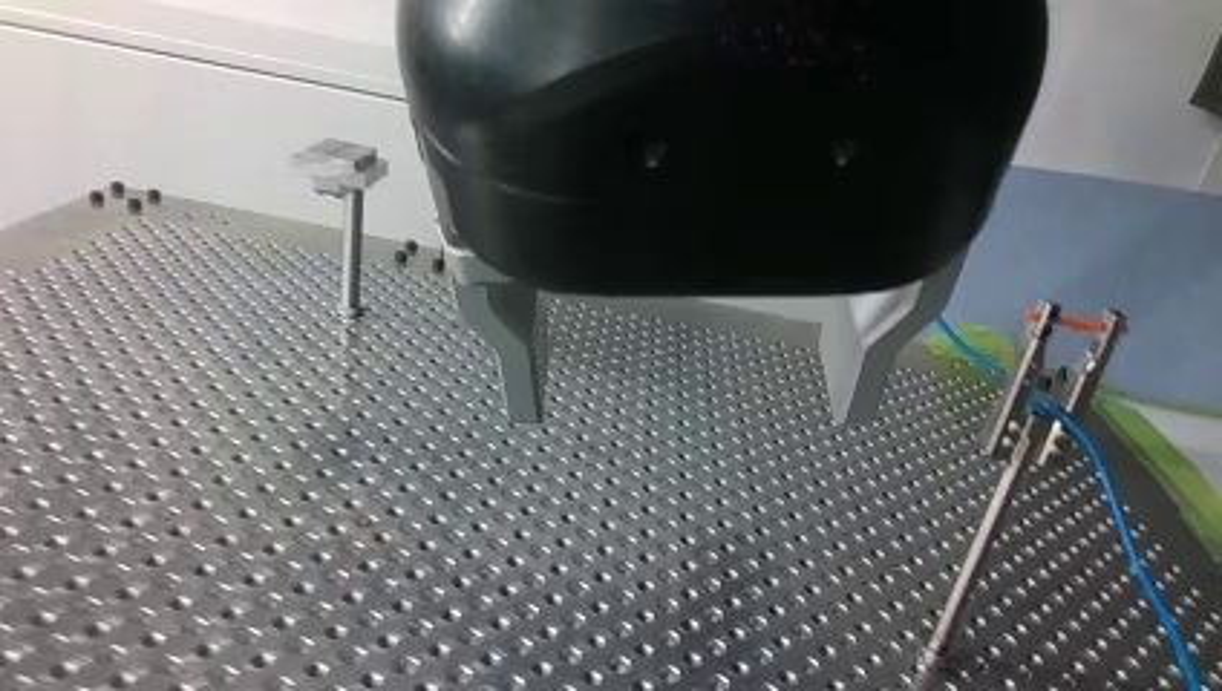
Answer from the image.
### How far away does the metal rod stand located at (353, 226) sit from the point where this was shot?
Roughly 0.564 meters.

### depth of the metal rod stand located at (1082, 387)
Roughly 0.327 meters from the viewpoint.

